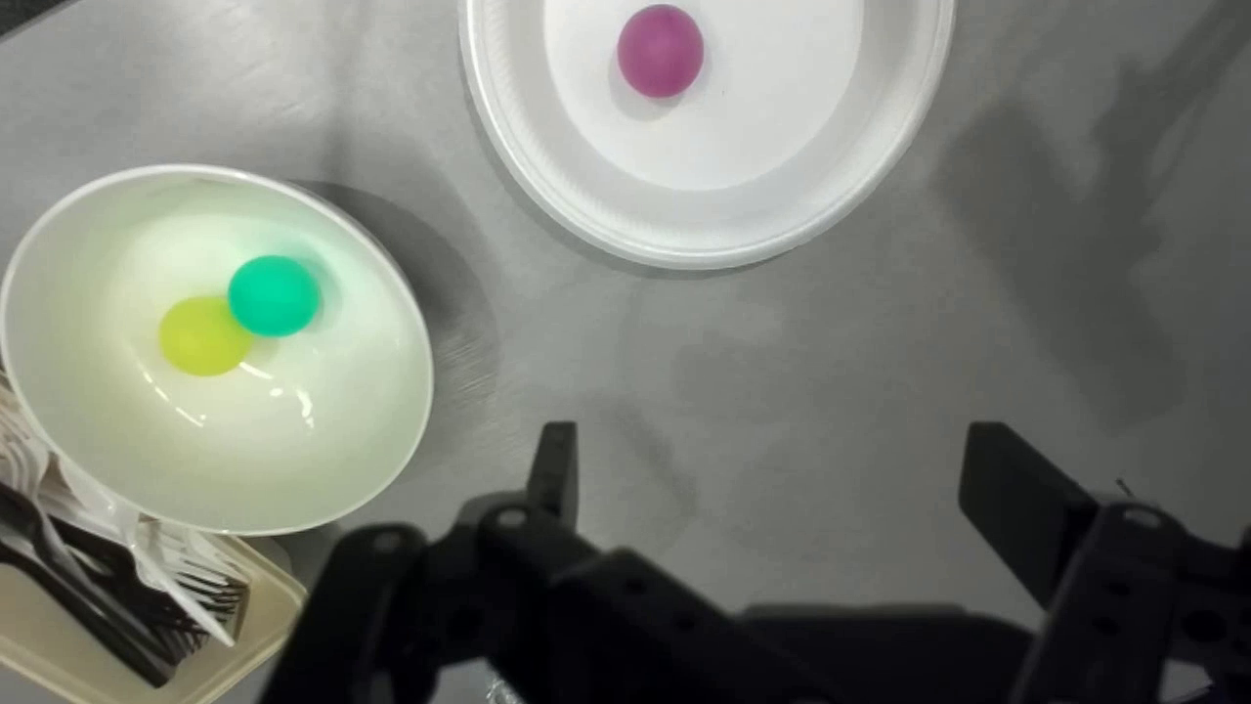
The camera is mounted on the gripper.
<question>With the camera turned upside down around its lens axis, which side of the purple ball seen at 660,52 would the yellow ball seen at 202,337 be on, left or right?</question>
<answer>Right.</answer>
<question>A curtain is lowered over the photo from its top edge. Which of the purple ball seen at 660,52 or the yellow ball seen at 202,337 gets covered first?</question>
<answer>The purple ball.</answer>
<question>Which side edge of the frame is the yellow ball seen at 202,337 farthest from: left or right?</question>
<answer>Right.</answer>
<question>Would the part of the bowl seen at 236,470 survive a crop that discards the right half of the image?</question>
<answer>Yes.</answer>
